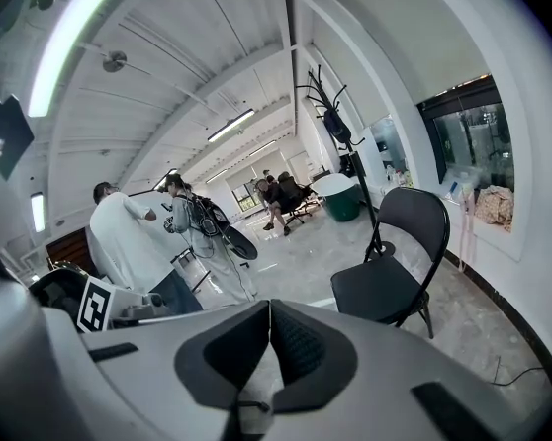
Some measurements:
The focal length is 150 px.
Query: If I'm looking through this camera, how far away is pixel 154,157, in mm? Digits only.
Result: 2697
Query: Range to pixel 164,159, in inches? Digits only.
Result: 121
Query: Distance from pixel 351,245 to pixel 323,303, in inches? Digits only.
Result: 33
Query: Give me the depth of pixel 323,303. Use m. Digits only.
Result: 1.12
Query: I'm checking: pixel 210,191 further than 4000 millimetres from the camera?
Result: Yes
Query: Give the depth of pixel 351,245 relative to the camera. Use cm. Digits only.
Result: 167
